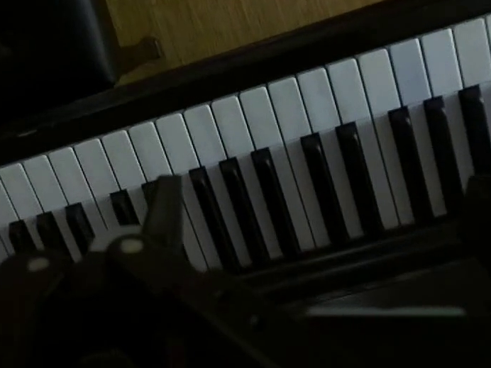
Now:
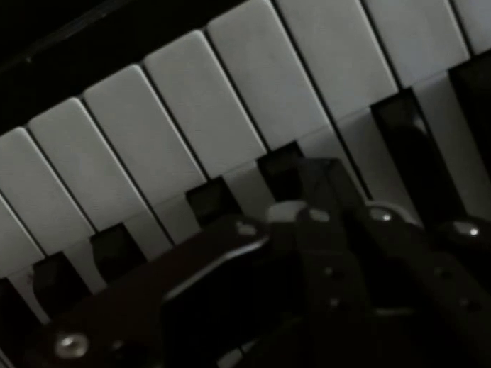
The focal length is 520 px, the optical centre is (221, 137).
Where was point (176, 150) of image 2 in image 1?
[109, 175]
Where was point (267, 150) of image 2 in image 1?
[146, 182]
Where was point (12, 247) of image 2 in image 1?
[29, 206]
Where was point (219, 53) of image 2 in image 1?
[132, 140]
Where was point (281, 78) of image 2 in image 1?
[155, 154]
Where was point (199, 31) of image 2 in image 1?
[125, 130]
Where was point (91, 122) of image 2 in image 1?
[75, 158]
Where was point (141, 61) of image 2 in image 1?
[100, 137]
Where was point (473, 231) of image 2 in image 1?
on the gripper
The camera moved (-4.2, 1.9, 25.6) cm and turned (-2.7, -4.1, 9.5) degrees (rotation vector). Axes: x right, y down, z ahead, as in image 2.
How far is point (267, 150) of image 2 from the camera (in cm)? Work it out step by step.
Same point in image 1: (146, 182)
Lens distortion: small
With the camera's turn undone = (146, 182) rotated by (2.7, 4.1, -9.5) degrees = (190, 166)
Disparity in x = 190 - 267 = -77 px
Pixels from centre = 190 - 221 = -31 px
Depth = (focal length * move right - pixels from centre * move ahead) / disparity = (520 * (-4.2) - (-31) * 25.6) / (-77) = (-2184 - (-793.6)) / (-77) = -1390.4 / (-77) = 18.1 cm
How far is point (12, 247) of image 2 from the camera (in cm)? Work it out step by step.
Same point in image 1: (29, 206)
Lens distortion: small
With the camera's turn undone = (29, 206) rotated by (2.7, 4.1, -9.5) degrees = (83, 207)
Disparity in x = 83 - 12 = 71 px
Pixels from centre = 83 - 221 = -138 px
Depth = (focal length * move right - pixels from centre * move ahead) / disparity = (520 * (-4.2) - (-138) * 25.6) / 71 = (-2184 - (-3532.8)) / 71 = 1348.8 / 71 = 19.0 cm
